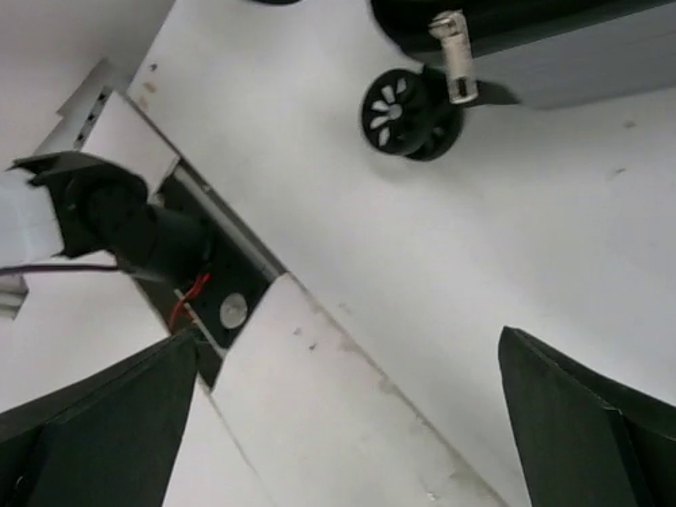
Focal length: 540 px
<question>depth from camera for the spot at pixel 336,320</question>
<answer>37.8 centimetres</answer>
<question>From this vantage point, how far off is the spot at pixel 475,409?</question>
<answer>30.1 centimetres</answer>
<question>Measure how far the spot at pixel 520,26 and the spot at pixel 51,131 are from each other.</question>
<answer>65.8 centimetres</answer>
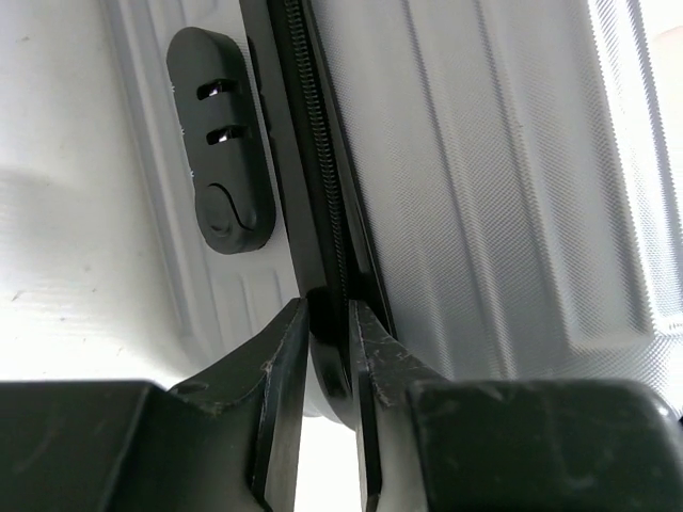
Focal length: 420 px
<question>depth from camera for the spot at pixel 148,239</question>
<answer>20.6 centimetres</answer>
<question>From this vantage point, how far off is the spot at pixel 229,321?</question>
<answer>19.5 centimetres</answer>
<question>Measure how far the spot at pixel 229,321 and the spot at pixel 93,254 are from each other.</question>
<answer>6.6 centimetres</answer>
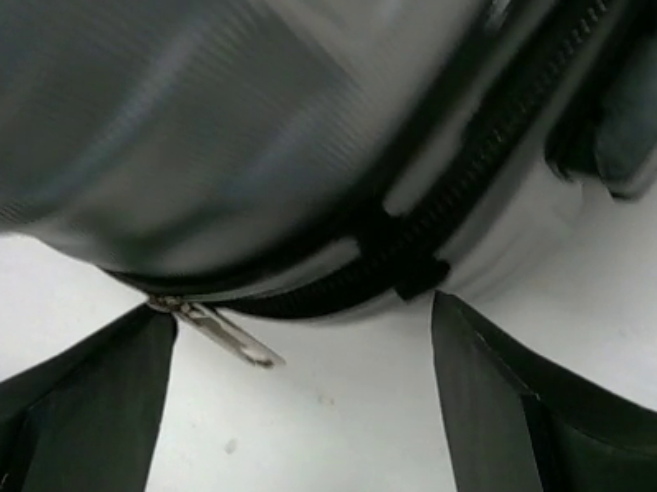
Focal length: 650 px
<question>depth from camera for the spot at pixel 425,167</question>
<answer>12.3 centimetres</answer>
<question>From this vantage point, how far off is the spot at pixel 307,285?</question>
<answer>13.4 centimetres</answer>
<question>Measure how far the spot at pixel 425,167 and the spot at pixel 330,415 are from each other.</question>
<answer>15.0 centimetres</answer>
